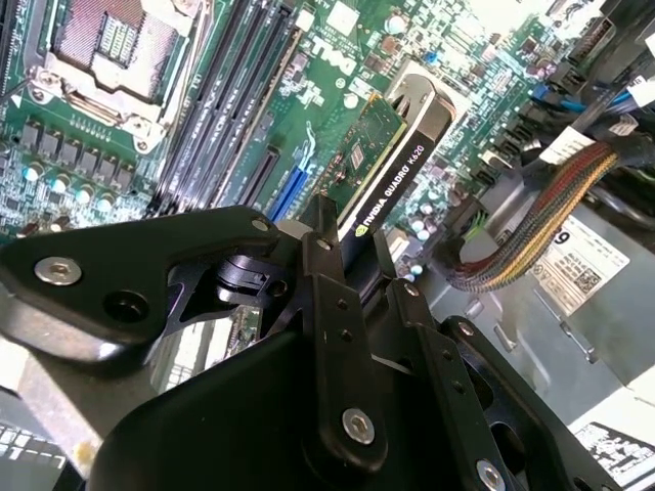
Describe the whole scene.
The inside of a computer is seen from above, with a green motherboard, a processor socket and a row of dark memory slots. A black gripper with metal screws fills the lower part of the view and reaches toward a graphics card. A bundle of colored cables and a grey metal surface with a white label are on the right.

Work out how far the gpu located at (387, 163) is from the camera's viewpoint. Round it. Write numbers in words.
thirteen centimetres

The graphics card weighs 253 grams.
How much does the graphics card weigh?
The graphics card weighs 253 grams.

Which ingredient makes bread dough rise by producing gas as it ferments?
Yeast

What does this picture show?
A black gripper is reaching into an open computer, close to a graphics card on a green circuit board.

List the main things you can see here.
Black gripper, graphics card, green motherboard, memory slots, CPU socket, cables, metal case

